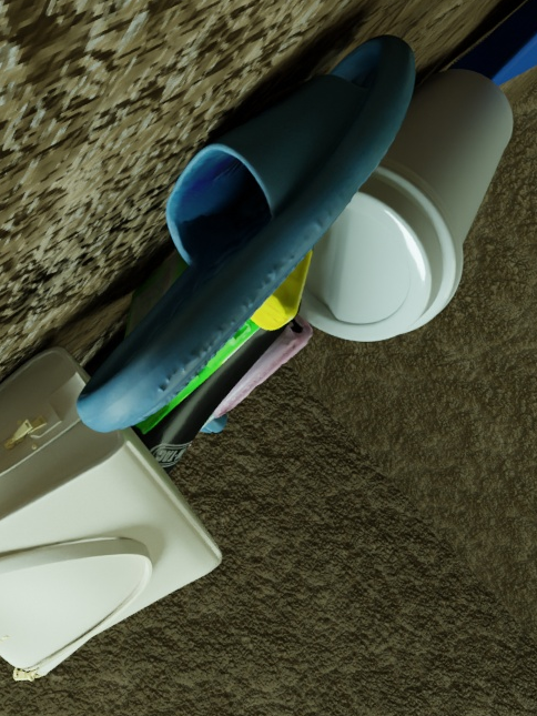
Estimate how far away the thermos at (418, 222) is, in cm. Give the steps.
Edge pixels: (497, 83), (333, 336)
Physical size parallel to the image plane ≈ 20.9 cm
Apparent size = √((497 - 333)² + (336 - 83)²) = 302 px
Focal length ≈ 1020 px
Distance from the camera = focal length · physical size / apparent size = 1020 · 20.9 / 302 = 70.6 cm
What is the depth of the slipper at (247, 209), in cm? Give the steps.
Edge pixels: (399, 39), (77, 416)
Physical size parallel to the image plane ≈ 21.0 cm
Apparent size = √((399 - 77)² + (416 - 39)²) = 496 px
Distance from the camera = focal length · physical size / apparent size = 1020 · 21.0 / 496 = 43.2 cm
